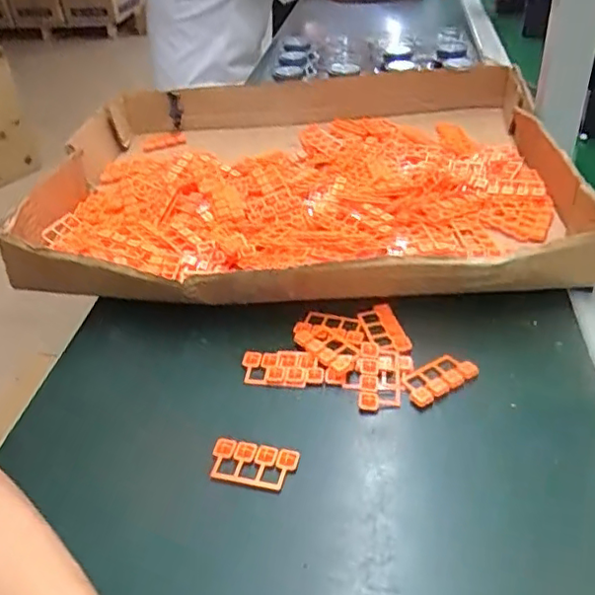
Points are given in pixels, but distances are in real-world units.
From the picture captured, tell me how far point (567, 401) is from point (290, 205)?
1.016 feet

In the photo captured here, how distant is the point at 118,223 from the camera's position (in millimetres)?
556

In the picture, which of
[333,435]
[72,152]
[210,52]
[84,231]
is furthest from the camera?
[210,52]

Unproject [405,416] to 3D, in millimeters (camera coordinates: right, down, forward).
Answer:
(71, 79, 394)

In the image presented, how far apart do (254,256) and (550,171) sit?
11.44 inches

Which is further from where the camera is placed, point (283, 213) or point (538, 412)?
point (283, 213)

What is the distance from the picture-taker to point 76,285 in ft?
1.582

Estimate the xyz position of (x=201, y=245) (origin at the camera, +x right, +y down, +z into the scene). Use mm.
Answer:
(-86, -47, 532)

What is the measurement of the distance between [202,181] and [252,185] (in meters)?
0.054

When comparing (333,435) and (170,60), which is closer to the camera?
(333,435)

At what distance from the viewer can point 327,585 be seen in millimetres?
311

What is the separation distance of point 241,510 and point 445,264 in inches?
8.68

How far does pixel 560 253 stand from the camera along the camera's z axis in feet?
1.421

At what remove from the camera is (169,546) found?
0.339m

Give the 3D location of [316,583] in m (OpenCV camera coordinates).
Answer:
(0.010, 0.148, 0.312)

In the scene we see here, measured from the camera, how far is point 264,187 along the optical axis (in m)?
0.606

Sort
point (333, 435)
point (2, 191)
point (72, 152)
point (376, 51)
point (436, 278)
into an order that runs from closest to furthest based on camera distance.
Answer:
point (333, 435), point (436, 278), point (72, 152), point (376, 51), point (2, 191)

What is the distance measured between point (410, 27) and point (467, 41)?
0.218 m

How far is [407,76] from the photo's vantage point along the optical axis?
76.1 centimetres

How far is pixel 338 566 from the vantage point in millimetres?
318

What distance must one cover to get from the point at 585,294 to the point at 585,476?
0.177 meters

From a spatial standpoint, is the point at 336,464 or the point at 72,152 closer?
the point at 336,464

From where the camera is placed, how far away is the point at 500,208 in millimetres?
551
